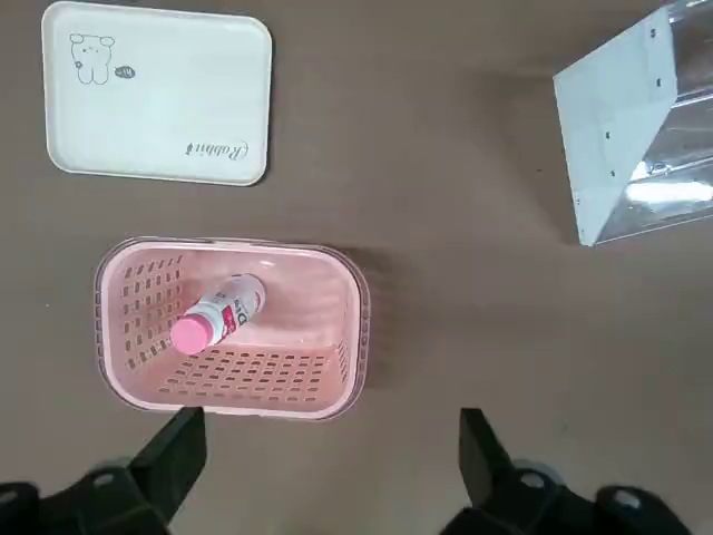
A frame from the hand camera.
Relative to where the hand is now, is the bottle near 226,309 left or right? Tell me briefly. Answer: Easy: left.
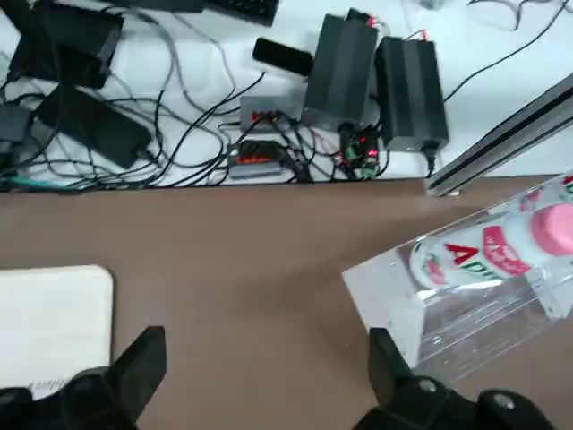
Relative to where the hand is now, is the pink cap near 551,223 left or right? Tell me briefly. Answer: Easy: right.
